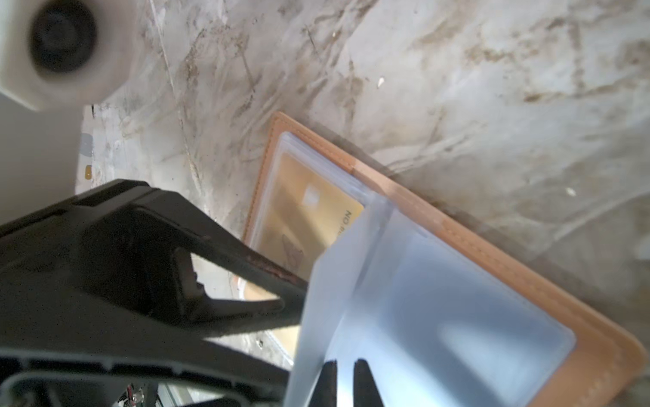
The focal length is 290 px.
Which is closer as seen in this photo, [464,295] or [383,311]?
[464,295]

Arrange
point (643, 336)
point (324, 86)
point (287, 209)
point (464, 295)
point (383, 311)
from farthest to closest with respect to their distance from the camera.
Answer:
1. point (287, 209)
2. point (324, 86)
3. point (383, 311)
4. point (464, 295)
5. point (643, 336)

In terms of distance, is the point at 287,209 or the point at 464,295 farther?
the point at 287,209

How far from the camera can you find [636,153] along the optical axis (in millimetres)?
68

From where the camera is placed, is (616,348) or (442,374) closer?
(616,348)

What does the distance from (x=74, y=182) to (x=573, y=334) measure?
0.172m

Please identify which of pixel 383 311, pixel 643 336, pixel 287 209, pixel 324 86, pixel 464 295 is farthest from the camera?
pixel 287 209

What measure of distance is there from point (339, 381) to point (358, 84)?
0.415 ft

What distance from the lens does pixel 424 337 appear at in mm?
105

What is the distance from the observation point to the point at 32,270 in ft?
0.258

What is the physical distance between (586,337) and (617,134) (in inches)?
2.03

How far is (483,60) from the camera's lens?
0.092 metres

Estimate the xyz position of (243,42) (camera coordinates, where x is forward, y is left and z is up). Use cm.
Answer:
(18.8, 5.0, 9.4)

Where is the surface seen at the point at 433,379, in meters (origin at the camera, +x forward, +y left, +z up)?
(0.102, -0.040, -0.061)

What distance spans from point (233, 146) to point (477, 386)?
18.0 centimetres

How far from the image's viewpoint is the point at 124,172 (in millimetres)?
374

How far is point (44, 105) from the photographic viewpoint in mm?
72

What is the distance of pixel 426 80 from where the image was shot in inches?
4.16

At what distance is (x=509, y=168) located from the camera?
87 mm

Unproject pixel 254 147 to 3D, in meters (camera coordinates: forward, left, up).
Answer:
(0.182, 0.042, 0.032)

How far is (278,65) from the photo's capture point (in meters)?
0.165

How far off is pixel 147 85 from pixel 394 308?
1.047 feet

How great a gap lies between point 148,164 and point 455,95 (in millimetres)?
314
